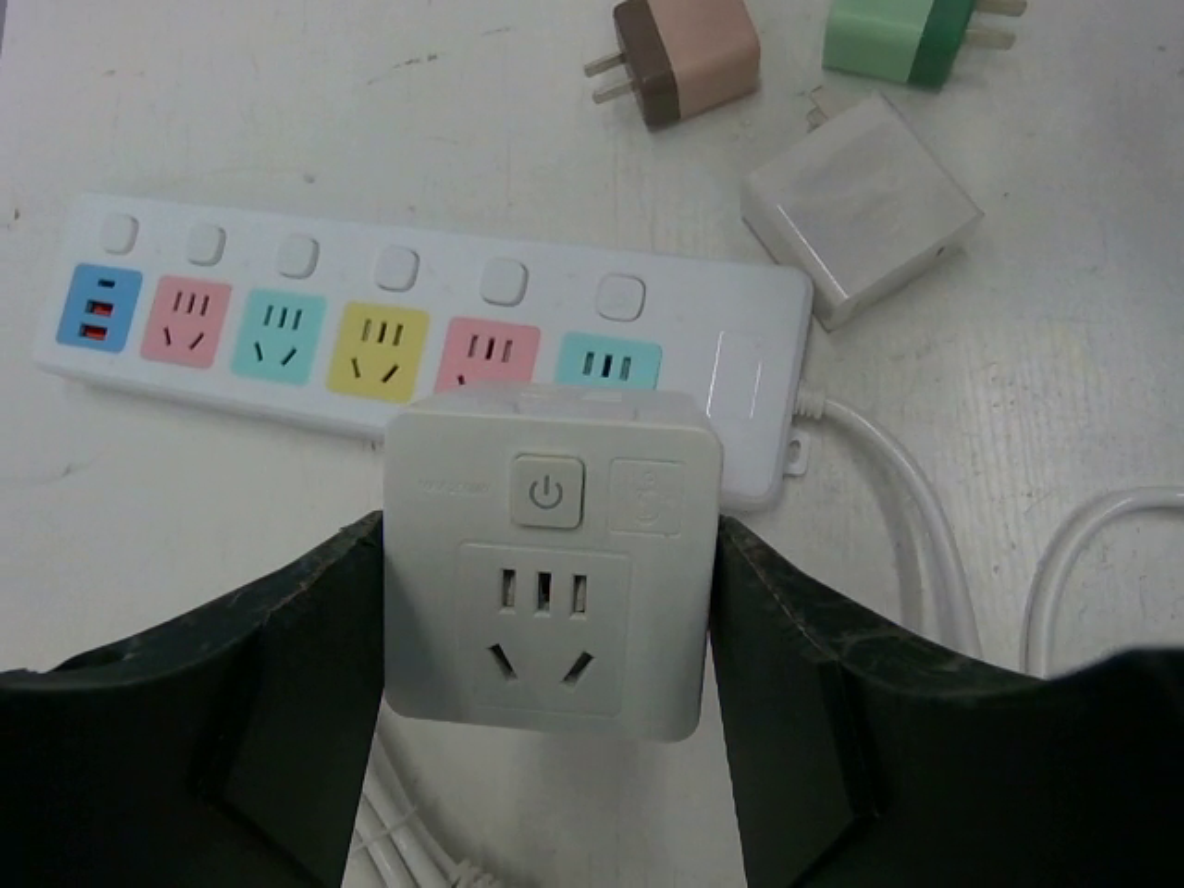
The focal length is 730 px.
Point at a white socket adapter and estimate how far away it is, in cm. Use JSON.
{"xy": [552, 509], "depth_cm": 12.5}
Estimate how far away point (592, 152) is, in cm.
28.7
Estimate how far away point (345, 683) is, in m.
0.113
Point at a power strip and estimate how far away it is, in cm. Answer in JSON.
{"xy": [309, 322], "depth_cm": 26.7}
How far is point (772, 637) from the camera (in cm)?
9.4
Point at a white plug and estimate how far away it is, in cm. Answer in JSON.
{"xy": [857, 204], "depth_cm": 23.4}
